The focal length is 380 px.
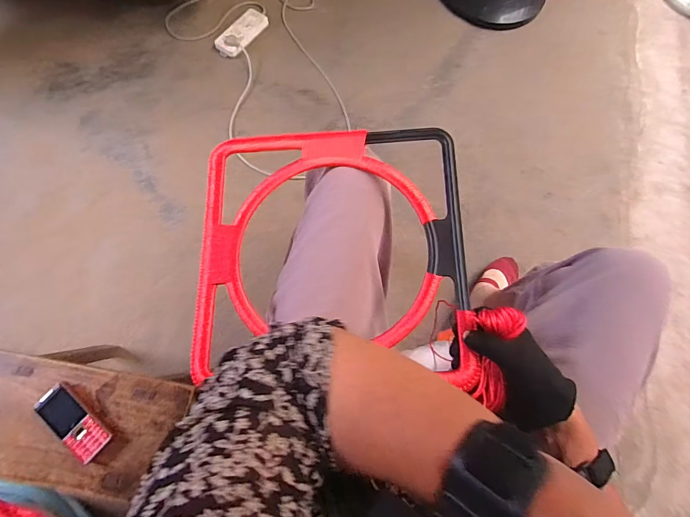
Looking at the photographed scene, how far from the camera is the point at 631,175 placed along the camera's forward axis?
108.5cm

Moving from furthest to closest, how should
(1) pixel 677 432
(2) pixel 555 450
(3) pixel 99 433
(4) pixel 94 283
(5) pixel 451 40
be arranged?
(5) pixel 451 40 > (4) pixel 94 283 > (1) pixel 677 432 > (3) pixel 99 433 > (2) pixel 555 450

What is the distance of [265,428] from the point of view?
20.7 centimetres

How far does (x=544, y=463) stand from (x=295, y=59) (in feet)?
4.244

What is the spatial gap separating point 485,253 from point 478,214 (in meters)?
0.125

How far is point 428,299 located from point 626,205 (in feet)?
3.075

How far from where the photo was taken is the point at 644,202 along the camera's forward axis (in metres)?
1.044

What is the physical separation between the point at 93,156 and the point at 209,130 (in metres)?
0.400

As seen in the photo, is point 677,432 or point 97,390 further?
point 677,432

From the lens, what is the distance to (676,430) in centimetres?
87.9

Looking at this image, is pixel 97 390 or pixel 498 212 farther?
pixel 498 212

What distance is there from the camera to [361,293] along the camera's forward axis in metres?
0.500

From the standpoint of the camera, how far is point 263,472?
188mm

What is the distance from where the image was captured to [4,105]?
123.0cm

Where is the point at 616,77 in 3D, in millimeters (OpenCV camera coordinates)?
(829, -555, 1157)

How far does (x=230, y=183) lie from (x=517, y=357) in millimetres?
860

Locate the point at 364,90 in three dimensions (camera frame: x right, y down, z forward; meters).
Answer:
(0.064, -0.546, 1.230)

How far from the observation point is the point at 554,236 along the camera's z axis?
101.9 cm

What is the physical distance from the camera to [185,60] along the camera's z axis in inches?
49.66

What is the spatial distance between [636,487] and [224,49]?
162.9 cm

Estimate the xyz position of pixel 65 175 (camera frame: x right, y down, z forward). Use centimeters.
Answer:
(-89.2, -26.4, 120.7)

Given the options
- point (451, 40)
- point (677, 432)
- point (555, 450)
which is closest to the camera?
point (555, 450)

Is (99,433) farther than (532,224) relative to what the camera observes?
No
